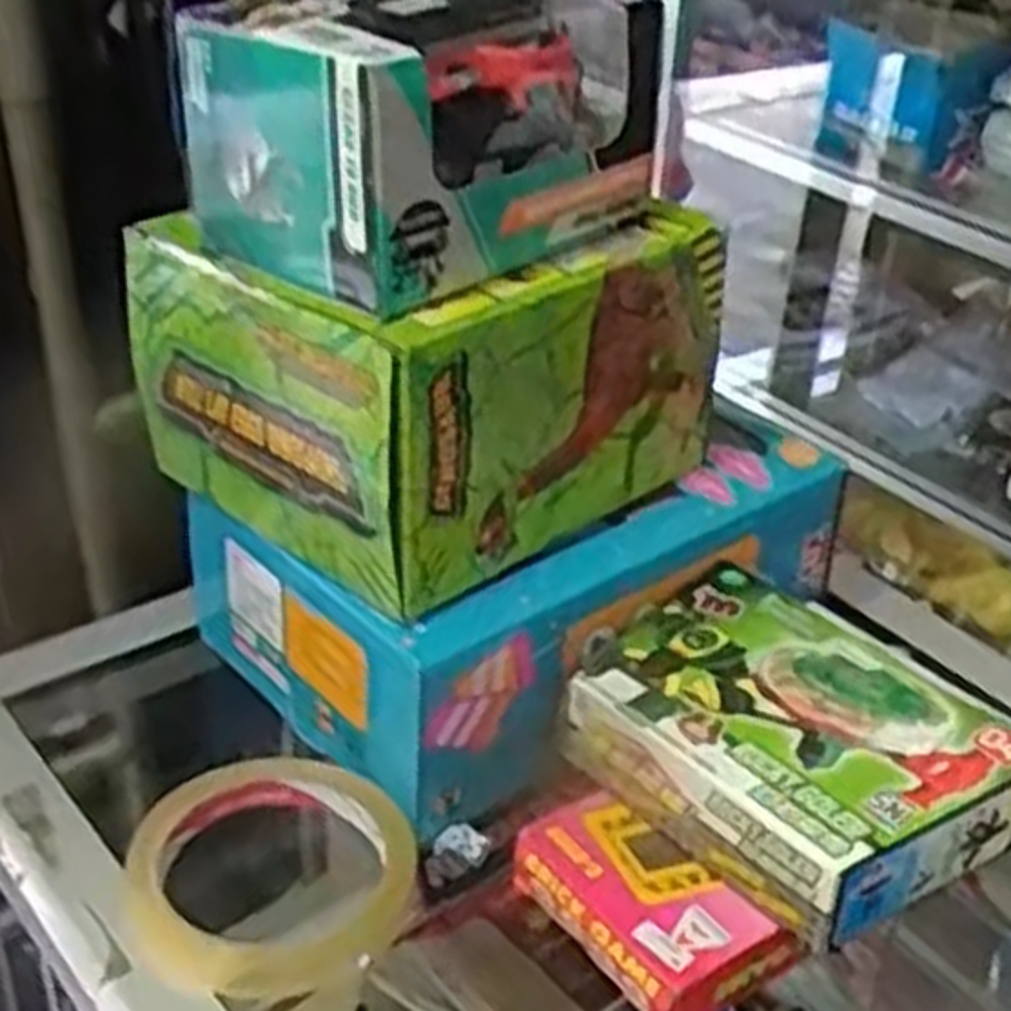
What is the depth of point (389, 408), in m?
0.486
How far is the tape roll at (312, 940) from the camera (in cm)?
48.1
